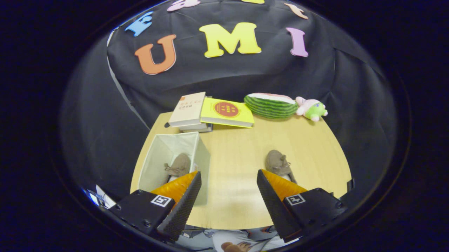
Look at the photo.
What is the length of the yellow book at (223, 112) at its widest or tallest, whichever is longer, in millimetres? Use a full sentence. Measured along its longest side, the yellow book at (223, 112) is about 259 mm.
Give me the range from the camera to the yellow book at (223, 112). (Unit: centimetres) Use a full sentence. The yellow book at (223, 112) has a depth from the camera of 55.3 cm.
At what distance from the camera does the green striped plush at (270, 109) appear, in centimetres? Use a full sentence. The green striped plush at (270, 109) sits 53.4 cm from the camera.
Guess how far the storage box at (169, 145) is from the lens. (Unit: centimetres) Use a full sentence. From the lens, the storage box at (169, 145) is about 43.5 cm away.
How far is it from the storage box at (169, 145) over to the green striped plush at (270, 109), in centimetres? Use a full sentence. The green striped plush at (270, 109) lies at a distance from the storage box at (169, 145) of about 50.7 cm.
